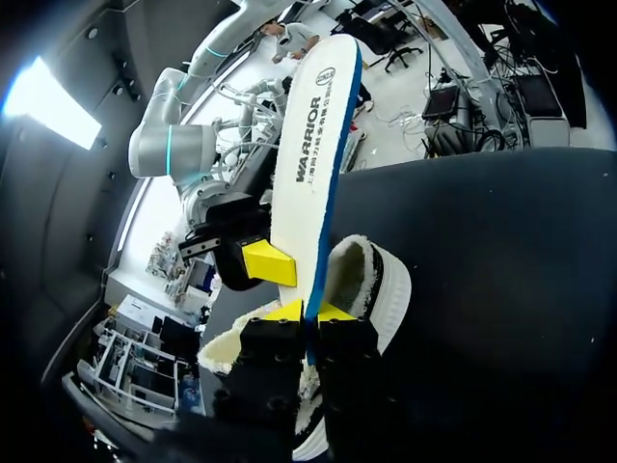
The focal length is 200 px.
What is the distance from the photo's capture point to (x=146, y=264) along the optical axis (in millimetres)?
3644

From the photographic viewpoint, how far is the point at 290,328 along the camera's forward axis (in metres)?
0.08

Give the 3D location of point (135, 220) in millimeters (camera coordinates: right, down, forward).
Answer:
(-4014, -161, 3394)

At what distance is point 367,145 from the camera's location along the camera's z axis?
1807 millimetres

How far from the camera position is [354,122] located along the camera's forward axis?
2.25 m

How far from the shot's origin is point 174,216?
3939mm

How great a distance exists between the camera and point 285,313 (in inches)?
3.81

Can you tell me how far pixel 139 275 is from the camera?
3.50 m

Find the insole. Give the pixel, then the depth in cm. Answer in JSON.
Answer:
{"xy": [308, 146], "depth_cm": 10.6}

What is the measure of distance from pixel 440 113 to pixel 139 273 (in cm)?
572.3

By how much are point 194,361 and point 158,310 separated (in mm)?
1867

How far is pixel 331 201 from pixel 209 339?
66.3cm

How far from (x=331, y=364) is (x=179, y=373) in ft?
12.02

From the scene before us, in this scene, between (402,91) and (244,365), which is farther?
(402,91)

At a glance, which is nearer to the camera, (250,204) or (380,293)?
(380,293)

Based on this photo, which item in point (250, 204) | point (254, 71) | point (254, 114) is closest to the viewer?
point (250, 204)

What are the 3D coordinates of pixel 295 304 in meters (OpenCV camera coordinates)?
(-0.008, 0.042, 0.105)

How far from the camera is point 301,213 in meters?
0.11
